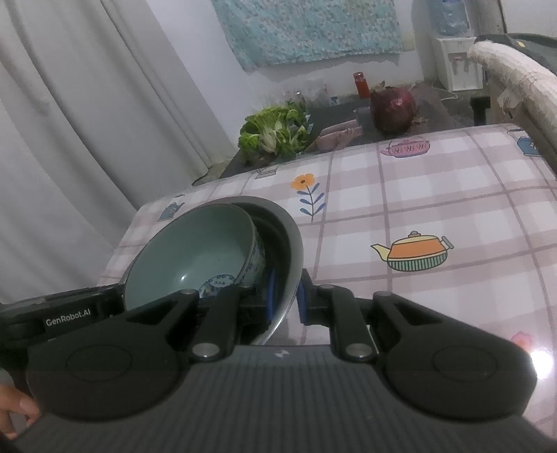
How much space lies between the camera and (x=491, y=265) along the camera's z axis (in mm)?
170

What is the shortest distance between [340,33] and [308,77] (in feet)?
1.418

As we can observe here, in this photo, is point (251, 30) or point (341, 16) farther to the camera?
point (251, 30)

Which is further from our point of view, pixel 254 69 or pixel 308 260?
pixel 254 69

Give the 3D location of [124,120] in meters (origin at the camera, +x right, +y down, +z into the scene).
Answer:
(-0.921, -0.534, 1.241)

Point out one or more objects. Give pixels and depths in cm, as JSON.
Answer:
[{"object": "dark red round vegetable", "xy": [393, 108], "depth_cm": 41.4}, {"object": "green ceramic bowl", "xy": [195, 258], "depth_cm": 20.2}, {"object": "leafy cabbage", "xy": [274, 134], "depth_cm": 54.0}, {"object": "steel bowl", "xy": [288, 237], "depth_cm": 15.1}]

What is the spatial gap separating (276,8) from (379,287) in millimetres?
1926

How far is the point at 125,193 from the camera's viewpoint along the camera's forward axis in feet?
4.108

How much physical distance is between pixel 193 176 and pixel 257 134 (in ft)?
4.227

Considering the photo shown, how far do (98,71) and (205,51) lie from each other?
2.459ft

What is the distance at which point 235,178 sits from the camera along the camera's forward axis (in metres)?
0.480

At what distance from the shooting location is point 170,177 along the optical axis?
5.044ft

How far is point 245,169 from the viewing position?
1.982ft

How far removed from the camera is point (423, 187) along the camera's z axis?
0.888 ft

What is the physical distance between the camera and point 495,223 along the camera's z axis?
193mm

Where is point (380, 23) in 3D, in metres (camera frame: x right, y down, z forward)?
(0.659, -1.269, 1.310)

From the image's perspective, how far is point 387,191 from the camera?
0.953 ft
